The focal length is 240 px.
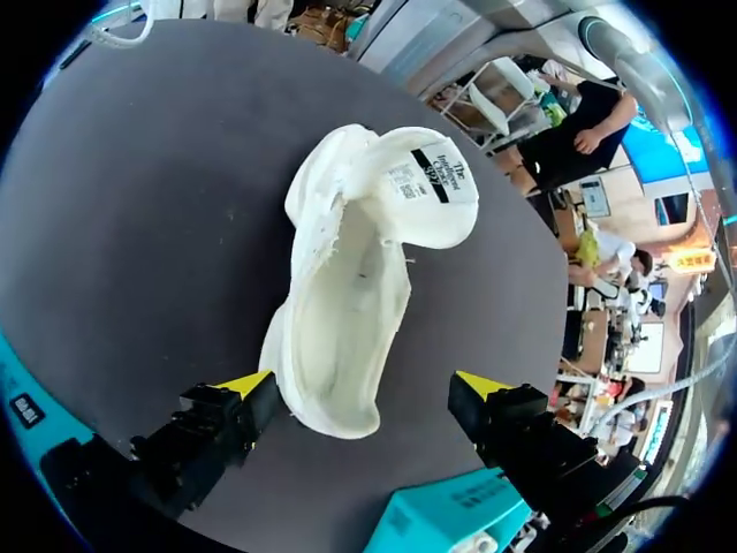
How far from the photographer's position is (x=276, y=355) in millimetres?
193

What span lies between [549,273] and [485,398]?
659 millimetres

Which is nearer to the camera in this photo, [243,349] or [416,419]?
[243,349]

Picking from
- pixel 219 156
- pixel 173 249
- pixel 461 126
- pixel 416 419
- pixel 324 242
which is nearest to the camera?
pixel 324 242

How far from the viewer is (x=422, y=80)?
528mm

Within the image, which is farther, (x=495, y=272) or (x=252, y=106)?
(x=495, y=272)

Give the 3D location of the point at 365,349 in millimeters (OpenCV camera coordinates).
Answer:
(-1, 52, 184)

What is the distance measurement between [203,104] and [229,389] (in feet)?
1.04

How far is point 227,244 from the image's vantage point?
20.5 cm

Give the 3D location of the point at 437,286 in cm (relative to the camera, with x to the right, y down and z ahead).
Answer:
(9.6, 0.6, 32.1)

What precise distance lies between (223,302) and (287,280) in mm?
67

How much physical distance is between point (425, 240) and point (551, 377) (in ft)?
2.33

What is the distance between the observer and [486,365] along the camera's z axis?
36.5 cm

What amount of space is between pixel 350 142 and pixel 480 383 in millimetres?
217

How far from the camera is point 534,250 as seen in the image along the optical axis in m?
0.49

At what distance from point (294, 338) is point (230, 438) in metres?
0.09

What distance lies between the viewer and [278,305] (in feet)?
0.74

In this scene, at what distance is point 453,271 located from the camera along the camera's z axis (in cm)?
33.8

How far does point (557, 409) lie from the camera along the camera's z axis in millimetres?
1852

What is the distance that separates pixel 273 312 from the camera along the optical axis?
8.77 inches

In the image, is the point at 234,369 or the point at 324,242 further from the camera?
the point at 234,369

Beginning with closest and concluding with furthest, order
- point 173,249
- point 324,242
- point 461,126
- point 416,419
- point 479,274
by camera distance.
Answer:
point 324,242, point 173,249, point 416,419, point 479,274, point 461,126

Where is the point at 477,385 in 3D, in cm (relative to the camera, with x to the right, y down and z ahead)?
(4.4, 4.1, 8.2)
